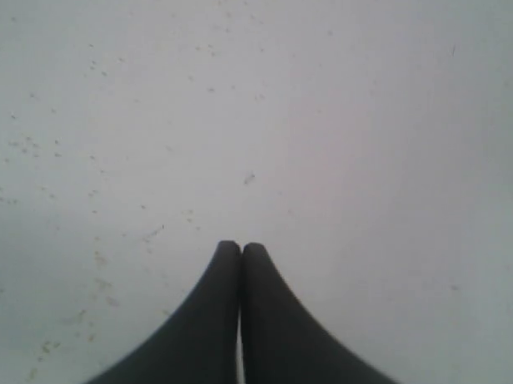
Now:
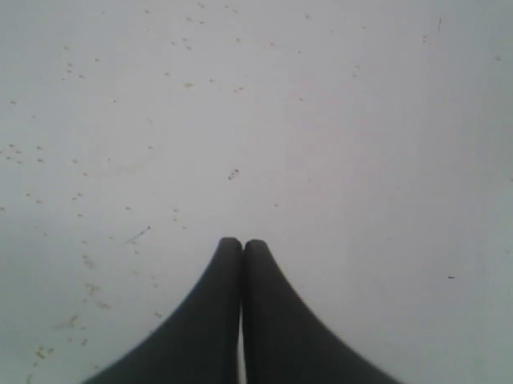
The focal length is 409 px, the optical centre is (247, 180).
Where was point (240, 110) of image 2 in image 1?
[256, 117]
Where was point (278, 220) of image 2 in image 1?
[288, 226]
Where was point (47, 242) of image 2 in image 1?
[59, 236]
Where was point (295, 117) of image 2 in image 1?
[308, 127]
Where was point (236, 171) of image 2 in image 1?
[253, 176]
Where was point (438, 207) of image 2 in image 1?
[440, 221]
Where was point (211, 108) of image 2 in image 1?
[228, 113]
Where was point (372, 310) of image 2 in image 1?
[374, 318]
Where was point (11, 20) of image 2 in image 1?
[34, 13]
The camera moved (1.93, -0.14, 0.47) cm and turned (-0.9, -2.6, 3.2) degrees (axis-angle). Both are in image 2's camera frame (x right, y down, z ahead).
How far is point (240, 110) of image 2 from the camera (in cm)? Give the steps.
Match in image 1: (256, 117)
Lens distortion: small
Corrected for the turn = (256, 117) rotated by (0.9, 2.6, -3.2) degrees = (271, 109)
Disparity in x = 271 − 240 = 31 px
Pixels from centre = 271 − 247 = 24 px
Depth = (focal length × move right − pixels from centre × move ahead) ÷ disparity = (409 × 1.93 − 24 × 0.47) ÷ 31 = (789.37 − 11.28) ÷ 31 = 778.09 ÷ 31 = 25.1 cm
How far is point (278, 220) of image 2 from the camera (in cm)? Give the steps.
Match in image 1: (288, 226)
Lens distortion: small
Corrected for the turn = (288, 226) rotated by (0.9, 2.6, -3.2) degrees = (309, 217)
Disparity in x = 309 − 278 = 31 px
Pixels from centre = 309 − 247 = 62 px
Depth = (focal length × move right − pixels from centre × move ahead) ÷ disparity = (409 × 1.93 − 62 × 0.47) ÷ 31 = (789.37 − 29.14) ÷ 31 = 760.23 ÷ 31 = 24.5 cm
